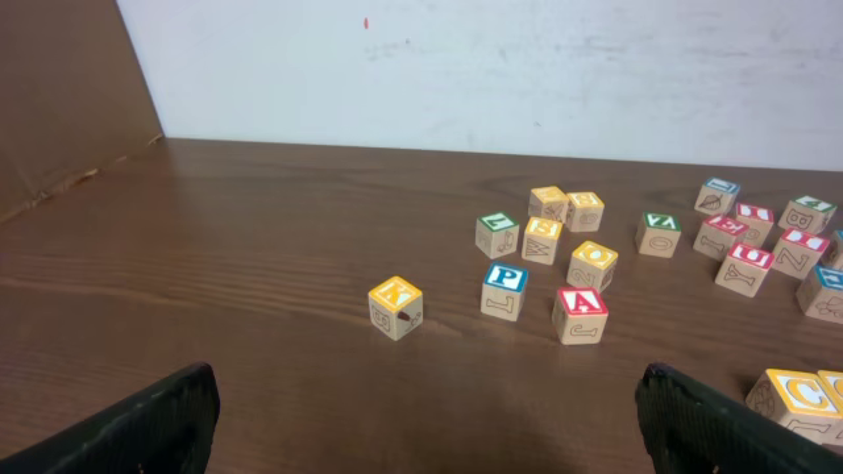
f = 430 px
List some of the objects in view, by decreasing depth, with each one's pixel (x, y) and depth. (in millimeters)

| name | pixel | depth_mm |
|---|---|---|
| wooden alphabet block | [717, 196] | 451 |
| wooden alphabet block | [551, 203] | 431 |
| wooden alphabet block | [585, 210] | 424 |
| wooden alphabet block | [805, 213] | 419 |
| wooden alphabet block | [760, 220] | 398 |
| wooden alphabet block | [657, 235] | 390 |
| wooden alphabet block | [497, 235] | 388 |
| wooden alphabet block | [717, 235] | 388 |
| wooden alphabet block | [542, 236] | 381 |
| wooden alphabet block | [796, 252] | 366 |
| wooden alphabet block | [744, 269] | 347 |
| wooden alphabet block | [593, 265] | 345 |
| wooden alphabet block | [503, 290] | 322 |
| wooden alphabet block | [395, 306] | 308 |
| wooden alphabet block | [580, 316] | 299 |
| wooden alphabet block | [798, 402] | 238 |

